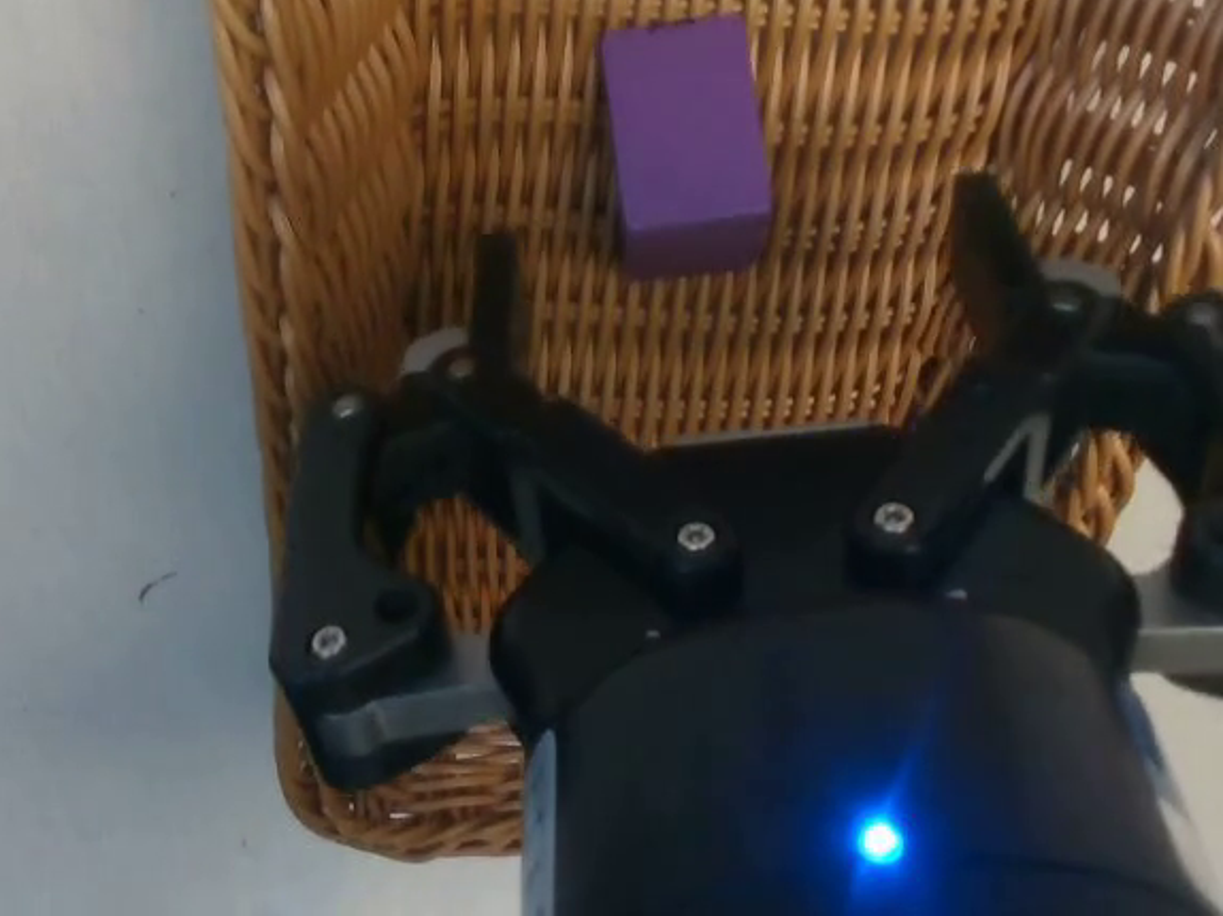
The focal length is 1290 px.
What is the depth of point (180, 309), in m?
0.32
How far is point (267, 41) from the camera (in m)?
0.21
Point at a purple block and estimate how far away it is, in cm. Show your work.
Position in the image: (682, 143)
Opposite edges: (674, 23), (702, 273)
Size in the image = sqrt((702 - 674)**2 + (273 - 23)**2) = 252 px
True size ~ 5.2 cm
Depth = focal length * true size / size in the image = 1290 * 5.2 / 252 = 26.6 cm
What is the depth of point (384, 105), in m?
0.26
